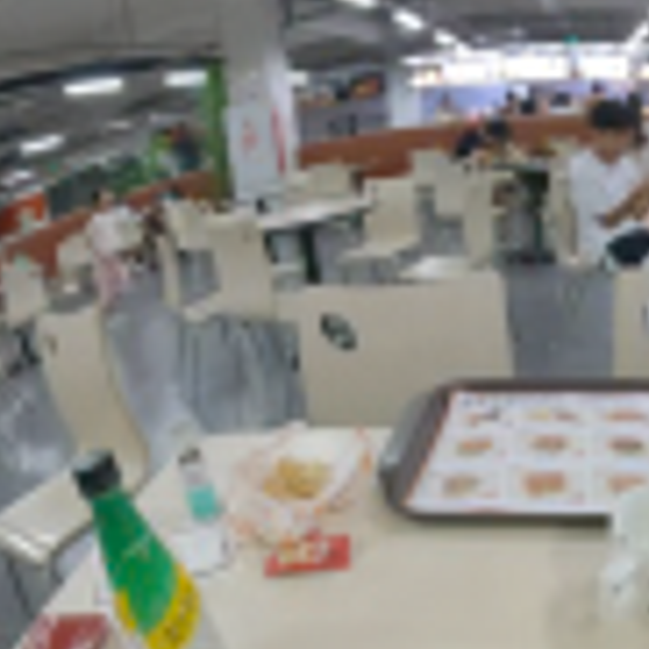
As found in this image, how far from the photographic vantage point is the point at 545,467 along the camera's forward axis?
1.989ft

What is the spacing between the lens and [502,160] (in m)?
4.173

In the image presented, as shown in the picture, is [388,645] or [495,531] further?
[495,531]

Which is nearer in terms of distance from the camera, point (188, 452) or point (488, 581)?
point (488, 581)

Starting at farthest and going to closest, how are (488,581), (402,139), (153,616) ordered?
(402,139) → (488,581) → (153,616)

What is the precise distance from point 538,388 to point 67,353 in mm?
1218

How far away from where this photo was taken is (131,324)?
17.528 feet

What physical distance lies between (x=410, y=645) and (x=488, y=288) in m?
0.632

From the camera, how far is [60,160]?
803.7 centimetres

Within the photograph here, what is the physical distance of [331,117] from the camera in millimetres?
7896

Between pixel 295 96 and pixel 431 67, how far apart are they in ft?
5.745

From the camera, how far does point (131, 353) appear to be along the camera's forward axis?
14.758 ft

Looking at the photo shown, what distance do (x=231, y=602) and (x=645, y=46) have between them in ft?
26.534

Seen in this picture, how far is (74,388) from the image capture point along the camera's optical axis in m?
1.580

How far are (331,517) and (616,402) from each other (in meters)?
0.378

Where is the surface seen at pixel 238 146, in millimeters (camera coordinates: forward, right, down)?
(7326, -1123, -2194)

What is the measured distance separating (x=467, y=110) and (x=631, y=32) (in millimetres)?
2320

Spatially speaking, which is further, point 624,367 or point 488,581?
point 624,367

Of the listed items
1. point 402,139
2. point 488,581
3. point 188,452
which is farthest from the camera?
point 402,139

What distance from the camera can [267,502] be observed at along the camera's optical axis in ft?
1.960

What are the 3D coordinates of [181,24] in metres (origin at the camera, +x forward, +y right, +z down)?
(6.725, -1.949, -3.727)

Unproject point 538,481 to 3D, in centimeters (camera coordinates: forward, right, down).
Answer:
(58.7, 21.4, 15.5)

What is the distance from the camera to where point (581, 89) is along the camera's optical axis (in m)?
6.939
